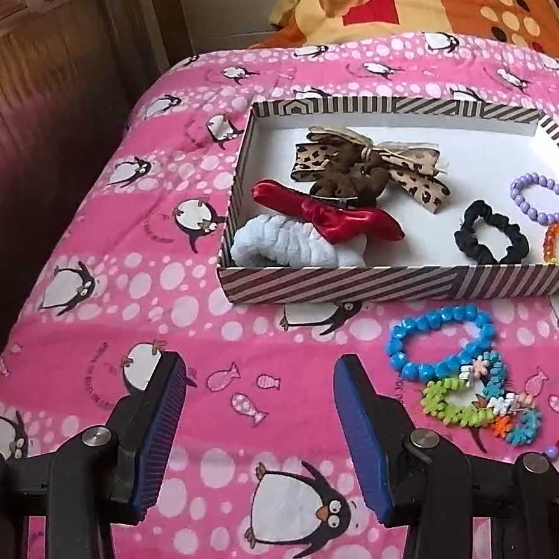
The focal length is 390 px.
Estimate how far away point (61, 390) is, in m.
0.230
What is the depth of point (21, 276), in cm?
43.0
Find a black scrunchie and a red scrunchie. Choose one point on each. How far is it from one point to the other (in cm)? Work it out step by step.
Black scrunchie: pixel (465, 236), depth: about 25.4 cm
Red scrunchie: pixel (338, 224), depth: about 23.6 cm
Gap in the image plane: about 10.1 cm
Depth gap = 25.4 - 23.6 = 1.8 cm
Total distance = sqrt(gap in the image plane^2 + depth gap^2) = sqrt(10.1^2 + 1.8^2) = 10.3 cm
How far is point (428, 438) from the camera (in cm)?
7.6
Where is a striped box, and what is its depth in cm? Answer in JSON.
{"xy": [271, 284], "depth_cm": 23.7}
